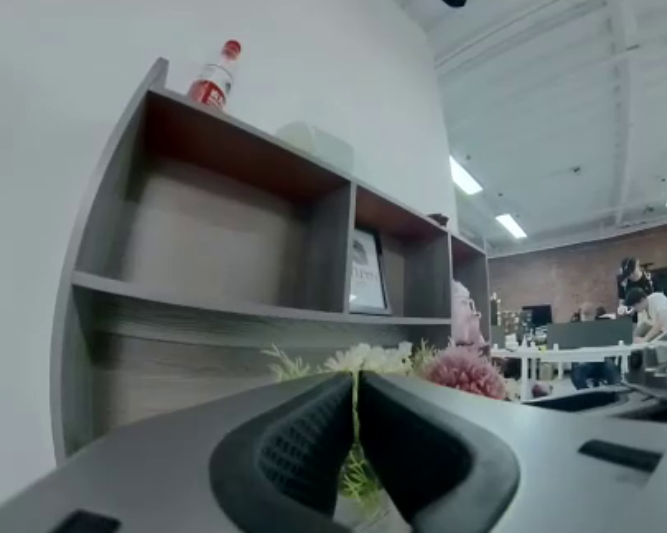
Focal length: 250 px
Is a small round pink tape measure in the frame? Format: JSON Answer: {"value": false}
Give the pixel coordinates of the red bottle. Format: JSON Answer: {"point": [218, 76]}
